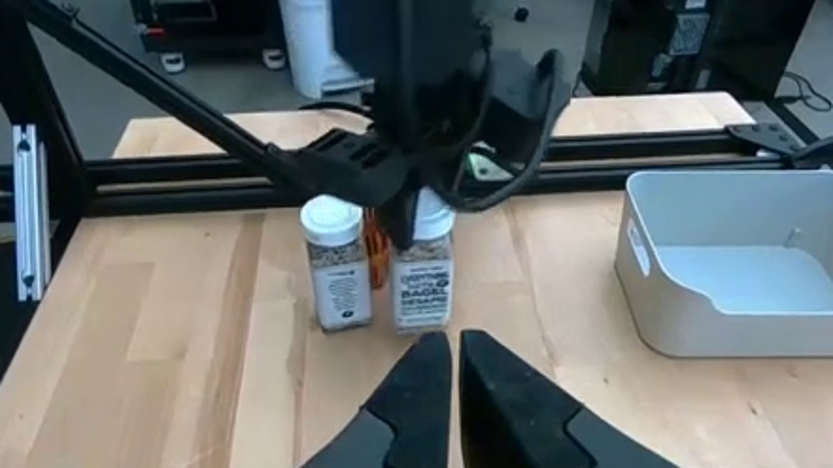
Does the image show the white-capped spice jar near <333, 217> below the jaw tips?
No

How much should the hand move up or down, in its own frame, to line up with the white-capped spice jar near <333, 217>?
Down: 7.5 cm

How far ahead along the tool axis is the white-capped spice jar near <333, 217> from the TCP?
31.5 cm

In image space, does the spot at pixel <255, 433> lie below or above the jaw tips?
Below

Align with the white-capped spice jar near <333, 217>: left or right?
Left

